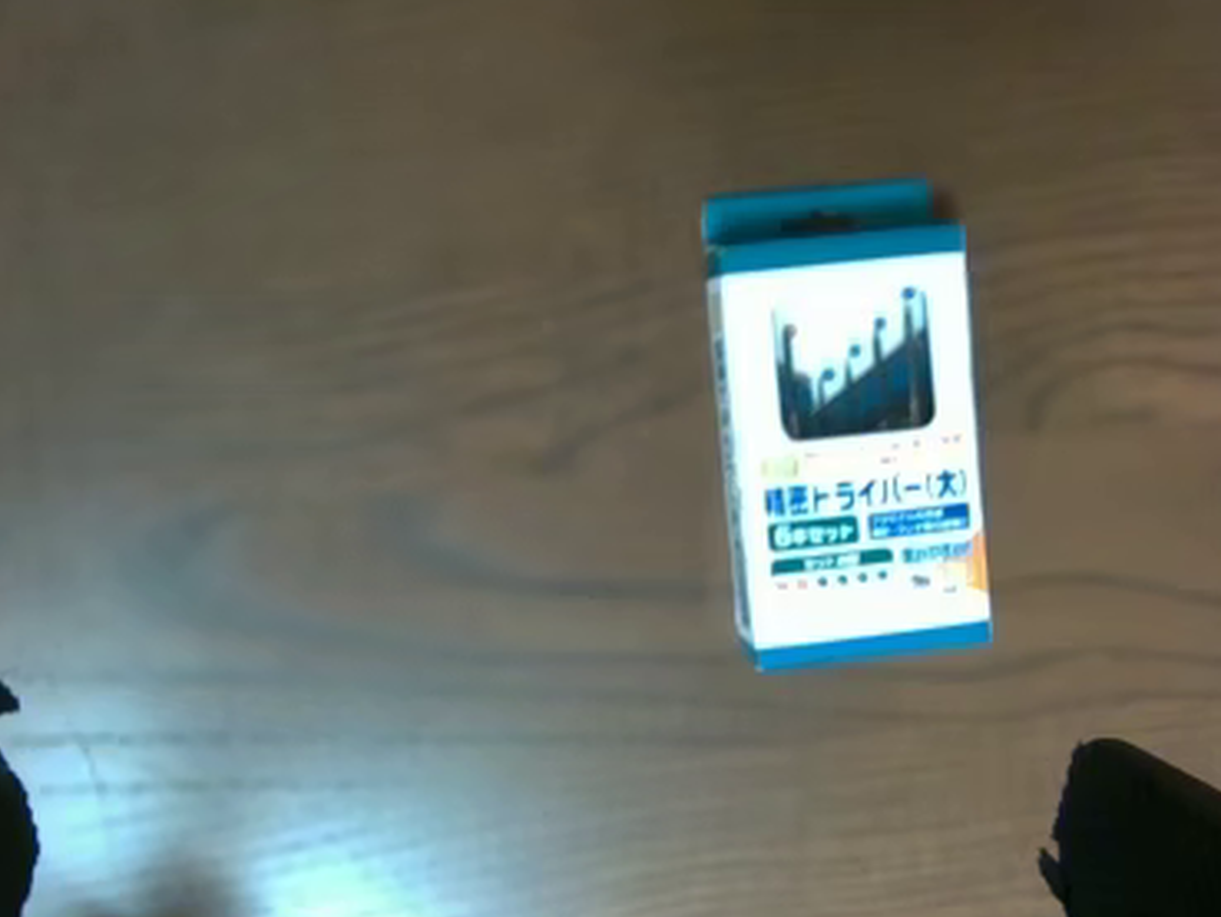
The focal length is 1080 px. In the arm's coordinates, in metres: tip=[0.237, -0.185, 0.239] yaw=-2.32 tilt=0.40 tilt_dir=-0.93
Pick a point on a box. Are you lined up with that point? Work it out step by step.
Box: at (832, 259)
Where the gripper would land: (477, 522)
Offset right in the image ≈ 0.106 m
Offset up in the image ≈ 0.082 m
Image right, in the arm's axes = (cos(yaw), sin(yaw)) = (cos(-2.32), sin(-2.32)) = (-0.681, -0.732)
Image up, in the arm's axes = (-sin(yaw), cos(yaw)) = (0.732, -0.681)
Move = offset right × image right + offset up × image up = 0.106 × (-0.681, -0.732) + 0.082 × (0.732, -0.681) = (-0.012, -0.133) m
Goal = tip + move = (0.237, -0.185) + (-0.012, -0.133) = (0.225, -0.318) m
Distance to move = √((-0.012)² + (-0.133)²) = 0.134 m
Lined up (within 0.02 m)? 0.134 ≥ 0.02, so no
